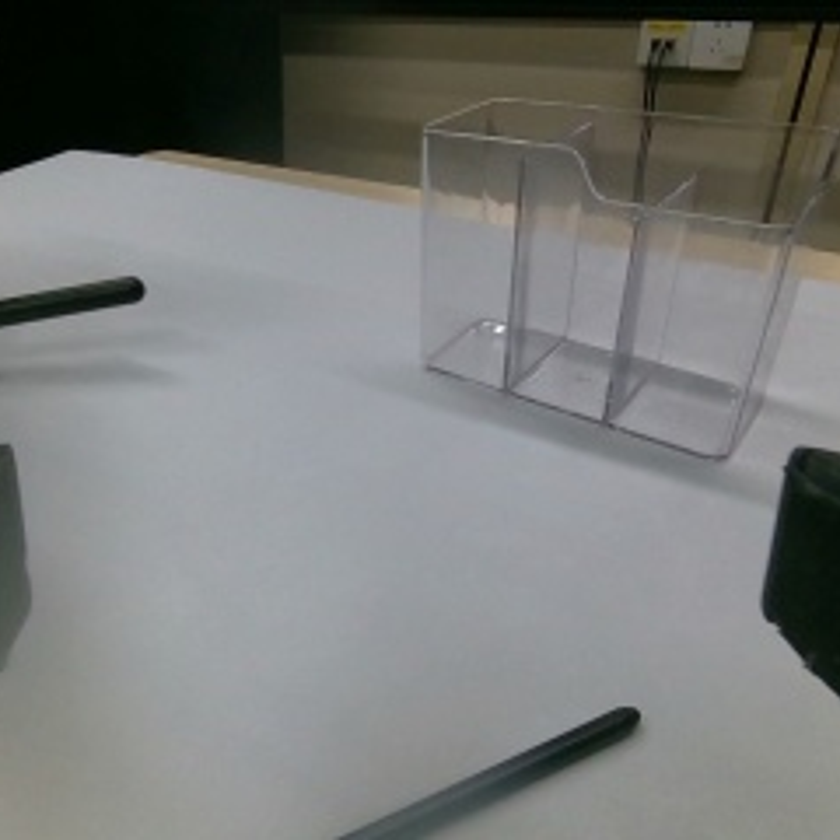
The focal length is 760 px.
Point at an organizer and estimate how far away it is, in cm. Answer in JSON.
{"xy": [617, 218], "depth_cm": 24.3}
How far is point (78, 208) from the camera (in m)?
0.55
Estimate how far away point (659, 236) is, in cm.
23.7
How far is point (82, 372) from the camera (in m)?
0.34
